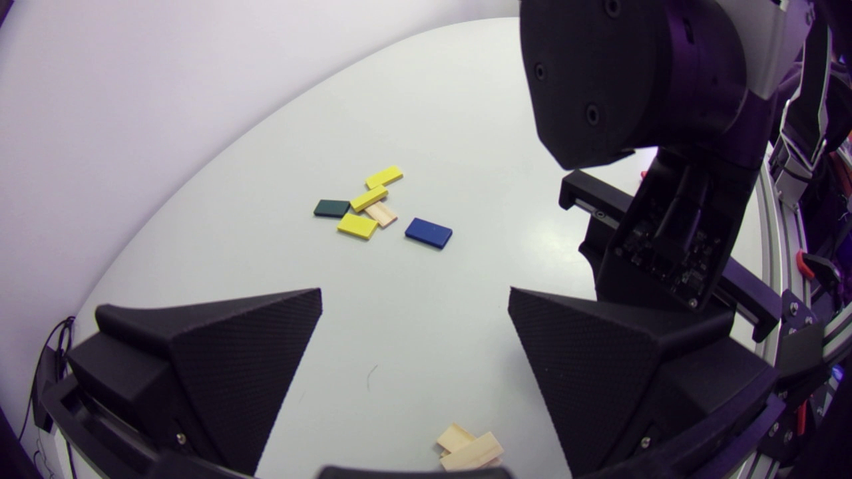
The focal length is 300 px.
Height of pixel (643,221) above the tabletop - 14.9cm.
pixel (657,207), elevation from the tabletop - 15.0cm.
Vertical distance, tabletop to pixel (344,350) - 0.0cm.
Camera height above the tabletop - 23.2cm.
